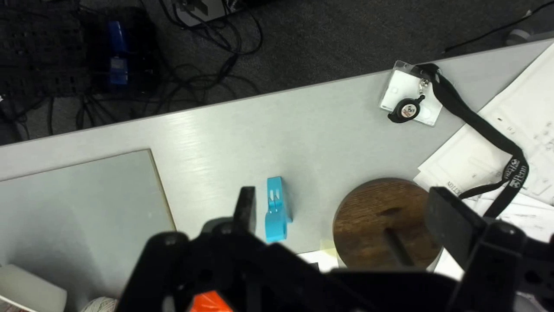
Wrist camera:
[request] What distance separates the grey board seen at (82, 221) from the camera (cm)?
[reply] 51.9 centimeters
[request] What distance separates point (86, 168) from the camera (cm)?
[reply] 49.6 centimeters
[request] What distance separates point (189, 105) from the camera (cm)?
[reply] 123.6 centimeters
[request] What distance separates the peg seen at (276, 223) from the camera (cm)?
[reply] 39.3 centimeters
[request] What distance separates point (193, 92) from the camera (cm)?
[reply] 122.0 centimeters
